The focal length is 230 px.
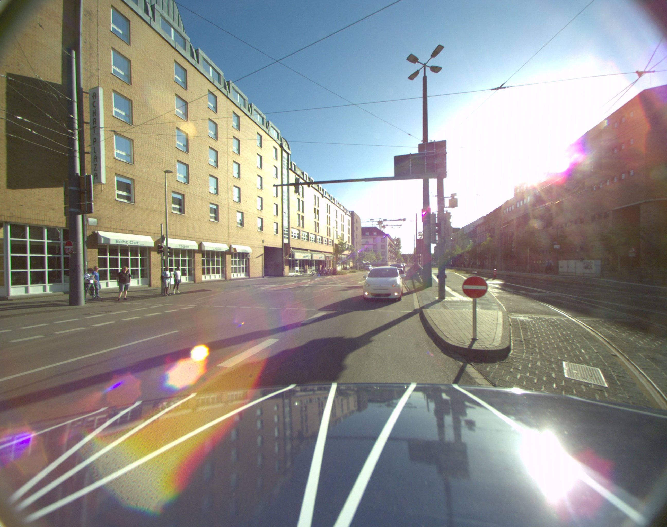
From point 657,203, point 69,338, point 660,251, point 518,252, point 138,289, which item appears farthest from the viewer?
point 518,252

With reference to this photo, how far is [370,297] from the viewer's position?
34.8ft

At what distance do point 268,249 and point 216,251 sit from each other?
1405cm

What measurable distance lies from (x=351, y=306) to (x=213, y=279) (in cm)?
1914

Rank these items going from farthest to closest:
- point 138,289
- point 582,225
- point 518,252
point 518,252, point 582,225, point 138,289

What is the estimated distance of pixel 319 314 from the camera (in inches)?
321

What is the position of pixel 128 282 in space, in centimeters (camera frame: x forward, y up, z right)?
(1265, -86, -1113)

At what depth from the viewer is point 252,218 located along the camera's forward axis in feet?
95.2

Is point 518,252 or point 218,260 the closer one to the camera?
point 218,260

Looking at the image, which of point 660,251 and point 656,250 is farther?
point 660,251

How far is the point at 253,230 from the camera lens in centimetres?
2912

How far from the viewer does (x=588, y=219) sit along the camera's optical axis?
3564 centimetres

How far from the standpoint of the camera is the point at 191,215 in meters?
20.9

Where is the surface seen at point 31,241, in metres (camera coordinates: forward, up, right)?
(12.28, 1.30, -15.89)

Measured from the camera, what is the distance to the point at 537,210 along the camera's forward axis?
50.9 m

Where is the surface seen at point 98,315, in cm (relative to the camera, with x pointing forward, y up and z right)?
(914, -194, -921)

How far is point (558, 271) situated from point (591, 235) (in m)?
21.3

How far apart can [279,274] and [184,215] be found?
58.3 ft

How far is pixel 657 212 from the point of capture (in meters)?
26.7

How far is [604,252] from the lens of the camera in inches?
1287

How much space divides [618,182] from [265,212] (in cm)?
4633

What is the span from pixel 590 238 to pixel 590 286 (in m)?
30.6

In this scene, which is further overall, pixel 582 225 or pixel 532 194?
pixel 532 194
